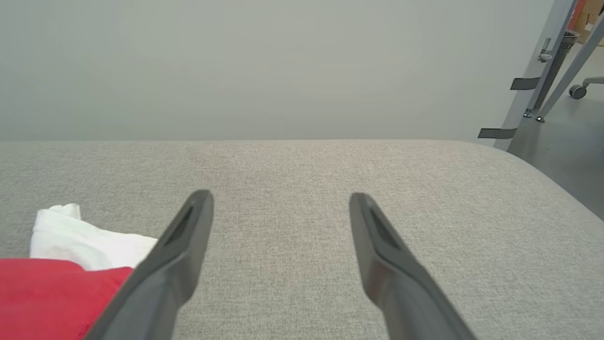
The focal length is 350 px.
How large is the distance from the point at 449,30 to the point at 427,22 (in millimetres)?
35

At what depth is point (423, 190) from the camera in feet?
1.067

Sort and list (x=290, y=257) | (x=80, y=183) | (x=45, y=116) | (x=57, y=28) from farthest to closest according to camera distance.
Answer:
(x=45, y=116)
(x=57, y=28)
(x=80, y=183)
(x=290, y=257)

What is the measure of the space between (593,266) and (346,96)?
14.35 inches

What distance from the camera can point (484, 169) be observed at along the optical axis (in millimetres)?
376

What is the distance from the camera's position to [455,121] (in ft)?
1.945

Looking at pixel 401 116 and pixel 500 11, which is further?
pixel 401 116

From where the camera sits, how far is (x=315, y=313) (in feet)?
0.668

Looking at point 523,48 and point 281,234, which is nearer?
point 281,234

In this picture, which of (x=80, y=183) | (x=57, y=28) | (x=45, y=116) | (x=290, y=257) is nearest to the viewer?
(x=290, y=257)

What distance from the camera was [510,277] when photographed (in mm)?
249

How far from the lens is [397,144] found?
407 mm

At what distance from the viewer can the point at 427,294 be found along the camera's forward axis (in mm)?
75

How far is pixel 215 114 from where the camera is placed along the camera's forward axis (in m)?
0.548

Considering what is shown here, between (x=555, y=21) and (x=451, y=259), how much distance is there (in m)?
0.444

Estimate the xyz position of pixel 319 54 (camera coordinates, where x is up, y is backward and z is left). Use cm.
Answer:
(16.9, -50.5, -2.4)

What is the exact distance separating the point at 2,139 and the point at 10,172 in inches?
15.28

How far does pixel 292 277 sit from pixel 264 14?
1.239ft

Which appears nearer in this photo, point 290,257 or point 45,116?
point 290,257

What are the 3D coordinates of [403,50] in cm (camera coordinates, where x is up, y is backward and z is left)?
(17.3, -51.1, -14.5)

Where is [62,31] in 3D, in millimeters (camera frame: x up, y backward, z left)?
(203, -462, 349)

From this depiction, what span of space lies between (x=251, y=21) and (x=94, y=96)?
282mm

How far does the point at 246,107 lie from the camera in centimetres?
54.4
